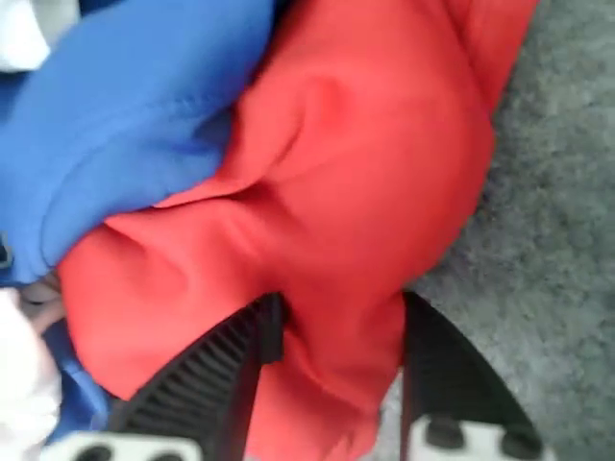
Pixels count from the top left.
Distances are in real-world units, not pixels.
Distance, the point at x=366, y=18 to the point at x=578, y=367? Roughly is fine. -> Approx. 12 centimetres
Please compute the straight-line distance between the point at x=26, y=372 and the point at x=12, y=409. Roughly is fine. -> Approx. 2 centimetres
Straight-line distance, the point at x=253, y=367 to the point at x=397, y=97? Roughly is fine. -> Approx. 8 centimetres
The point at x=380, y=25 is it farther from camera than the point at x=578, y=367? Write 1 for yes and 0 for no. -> 0
